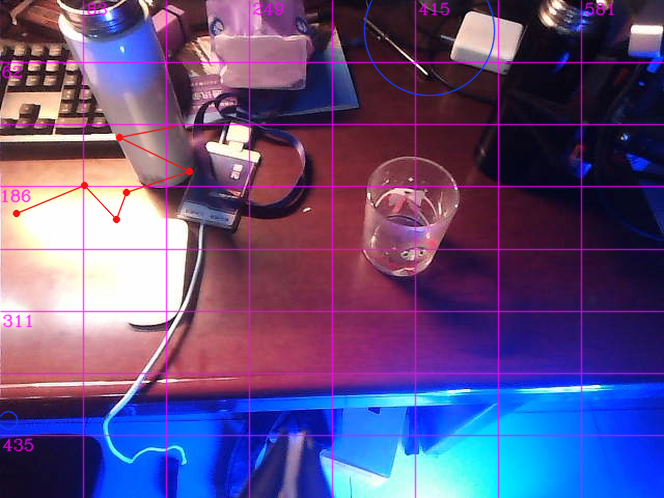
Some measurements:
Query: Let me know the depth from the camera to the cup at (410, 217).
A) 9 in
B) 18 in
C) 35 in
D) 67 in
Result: B
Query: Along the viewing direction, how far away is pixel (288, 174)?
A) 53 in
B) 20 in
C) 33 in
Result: B
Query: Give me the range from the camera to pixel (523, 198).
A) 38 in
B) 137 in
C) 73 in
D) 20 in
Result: D
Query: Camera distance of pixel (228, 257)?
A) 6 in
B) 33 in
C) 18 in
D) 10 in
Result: C
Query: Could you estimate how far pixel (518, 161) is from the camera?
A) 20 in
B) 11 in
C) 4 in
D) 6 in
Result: A
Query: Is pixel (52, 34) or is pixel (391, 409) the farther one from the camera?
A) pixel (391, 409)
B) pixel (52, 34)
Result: A
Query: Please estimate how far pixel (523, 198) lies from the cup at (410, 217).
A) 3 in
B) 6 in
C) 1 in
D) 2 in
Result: B
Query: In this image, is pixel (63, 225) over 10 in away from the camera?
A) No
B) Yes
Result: B
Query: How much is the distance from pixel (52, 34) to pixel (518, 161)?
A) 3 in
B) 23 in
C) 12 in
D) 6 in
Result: B
